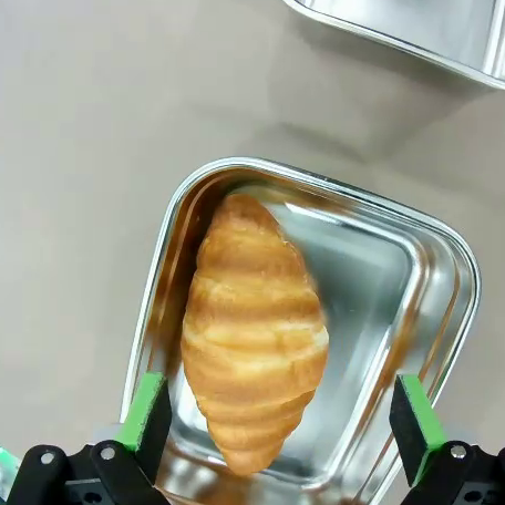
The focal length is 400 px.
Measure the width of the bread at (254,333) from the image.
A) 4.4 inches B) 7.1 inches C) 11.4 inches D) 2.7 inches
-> D
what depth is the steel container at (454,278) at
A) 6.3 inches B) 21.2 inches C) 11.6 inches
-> A
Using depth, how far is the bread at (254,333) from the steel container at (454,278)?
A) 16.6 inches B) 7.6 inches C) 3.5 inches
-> C
